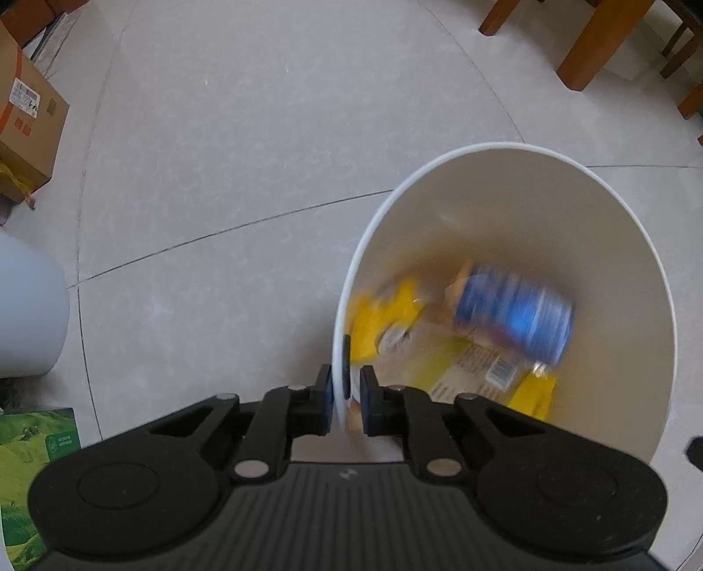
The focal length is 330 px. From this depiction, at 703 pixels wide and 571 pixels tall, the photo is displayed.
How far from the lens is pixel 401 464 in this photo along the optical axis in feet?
0.213

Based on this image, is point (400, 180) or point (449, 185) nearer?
point (449, 185)

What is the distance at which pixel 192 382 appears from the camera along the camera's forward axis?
36.8cm

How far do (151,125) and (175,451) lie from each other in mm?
591

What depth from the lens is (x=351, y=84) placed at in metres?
0.455

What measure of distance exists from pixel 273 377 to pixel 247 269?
0.136 metres

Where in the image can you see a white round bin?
(505,146)

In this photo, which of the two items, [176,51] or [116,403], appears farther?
[176,51]

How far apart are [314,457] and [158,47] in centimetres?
85.4

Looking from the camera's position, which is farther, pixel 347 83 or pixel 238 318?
pixel 347 83

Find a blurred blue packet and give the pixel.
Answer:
(514,316)

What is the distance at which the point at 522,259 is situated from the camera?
0.737ft

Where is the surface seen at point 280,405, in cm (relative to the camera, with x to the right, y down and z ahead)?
(-2.1, 3.3, 9.2)

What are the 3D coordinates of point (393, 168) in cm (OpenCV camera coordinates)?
(5.8, -17.2, 42.4)

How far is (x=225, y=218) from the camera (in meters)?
0.408

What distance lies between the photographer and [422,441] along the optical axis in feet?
0.235

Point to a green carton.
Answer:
(34, 439)

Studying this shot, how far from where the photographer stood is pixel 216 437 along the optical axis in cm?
7.5

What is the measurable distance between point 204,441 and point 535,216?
22.1 cm

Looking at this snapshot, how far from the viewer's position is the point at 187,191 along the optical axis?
41.6cm
